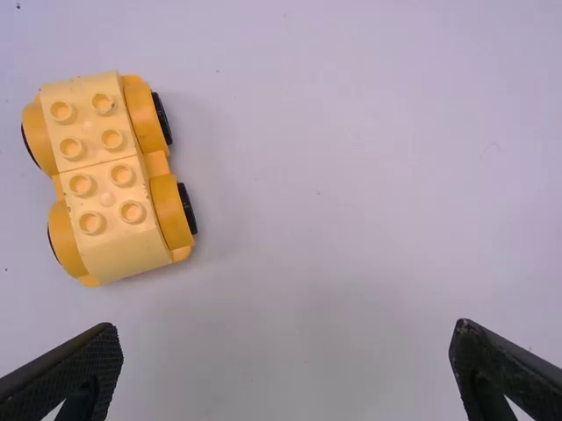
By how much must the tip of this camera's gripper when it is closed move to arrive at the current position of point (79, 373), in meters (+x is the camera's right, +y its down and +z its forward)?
(-0.046, 0.001, -0.018)

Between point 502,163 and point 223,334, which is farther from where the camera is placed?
point 502,163

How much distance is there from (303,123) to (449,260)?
0.120 m

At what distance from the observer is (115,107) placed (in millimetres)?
145

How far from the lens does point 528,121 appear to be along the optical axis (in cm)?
23.2

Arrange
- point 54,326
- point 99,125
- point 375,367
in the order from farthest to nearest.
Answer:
point 375,367
point 54,326
point 99,125

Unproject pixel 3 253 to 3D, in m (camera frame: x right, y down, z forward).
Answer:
(-0.134, 0.018, 0.164)

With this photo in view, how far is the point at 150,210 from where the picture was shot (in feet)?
0.465

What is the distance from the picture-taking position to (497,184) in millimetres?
220

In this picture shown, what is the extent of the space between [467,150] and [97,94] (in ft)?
0.691

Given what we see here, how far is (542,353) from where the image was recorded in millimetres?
209

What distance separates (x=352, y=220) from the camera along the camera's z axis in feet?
0.651

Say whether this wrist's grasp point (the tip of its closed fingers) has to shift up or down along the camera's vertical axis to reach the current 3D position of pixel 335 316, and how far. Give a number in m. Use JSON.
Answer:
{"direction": "down", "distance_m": 0.021}

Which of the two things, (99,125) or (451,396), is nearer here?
(99,125)

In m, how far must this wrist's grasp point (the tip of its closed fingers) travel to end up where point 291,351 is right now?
0.095

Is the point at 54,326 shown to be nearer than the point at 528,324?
Yes

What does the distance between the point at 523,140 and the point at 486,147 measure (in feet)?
0.101

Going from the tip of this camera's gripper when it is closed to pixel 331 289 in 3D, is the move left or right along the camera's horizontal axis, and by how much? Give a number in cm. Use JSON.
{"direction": "right", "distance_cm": 2.7}

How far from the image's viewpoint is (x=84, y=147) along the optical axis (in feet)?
0.455

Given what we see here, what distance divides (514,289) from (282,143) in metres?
0.169

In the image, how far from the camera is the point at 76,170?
0.138 metres

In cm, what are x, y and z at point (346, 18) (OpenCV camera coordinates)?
(4.1, -12.4, 21.6)

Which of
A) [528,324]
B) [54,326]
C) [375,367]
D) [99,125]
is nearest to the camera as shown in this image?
[99,125]

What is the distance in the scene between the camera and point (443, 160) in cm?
21.5

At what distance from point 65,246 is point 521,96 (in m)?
0.285

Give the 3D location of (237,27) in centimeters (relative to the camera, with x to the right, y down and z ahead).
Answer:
(-2.6, -11.0, 20.2)
